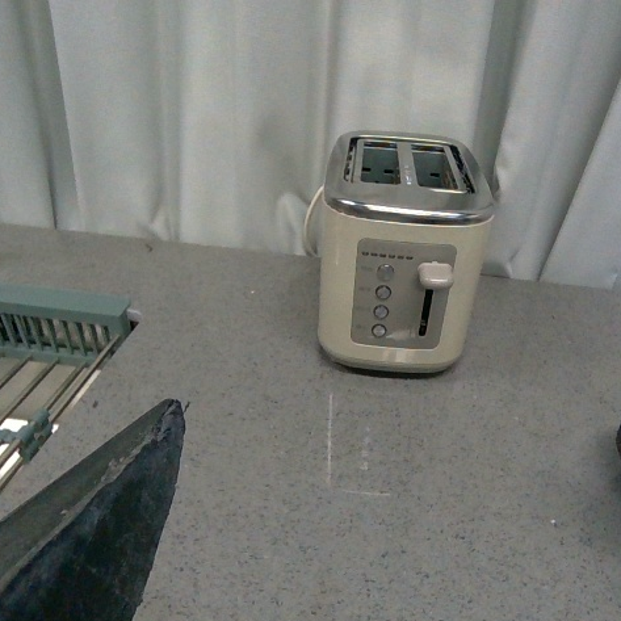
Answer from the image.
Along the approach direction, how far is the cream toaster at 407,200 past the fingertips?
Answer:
0.35 m
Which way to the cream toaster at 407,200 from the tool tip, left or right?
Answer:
Right
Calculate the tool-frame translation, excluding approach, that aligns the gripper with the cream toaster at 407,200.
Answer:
Right: 0.04 m, then down: 0.06 m
